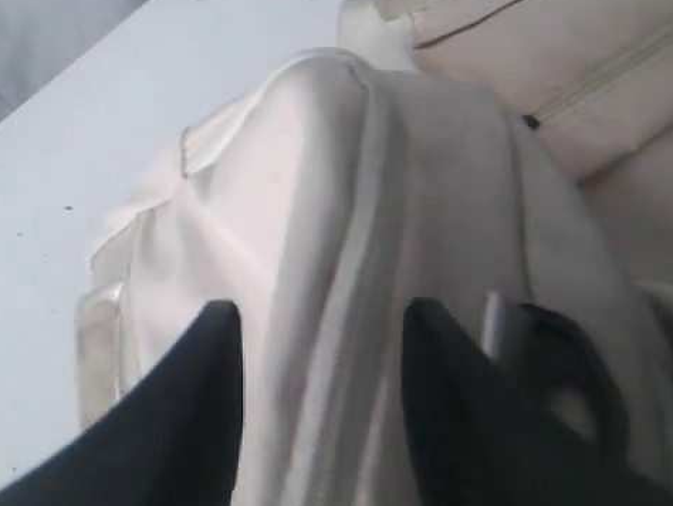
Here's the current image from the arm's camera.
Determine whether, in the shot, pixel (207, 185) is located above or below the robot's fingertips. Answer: Pixel (207, 185) appears above the robot's fingertips in the shot.
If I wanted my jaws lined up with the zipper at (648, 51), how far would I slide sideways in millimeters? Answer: The lateral offset of the zipper at (648, 51) from the gripper fingertips is 149 millimeters to the right.
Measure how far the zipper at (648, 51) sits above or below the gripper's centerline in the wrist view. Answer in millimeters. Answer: In the tool frame, the zipper at (648, 51)'s up/down displacement from the approach line is 8 millimeters up.
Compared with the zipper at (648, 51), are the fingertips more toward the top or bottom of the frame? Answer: The fingertips are closer to the bottom edge than the zipper at (648, 51).
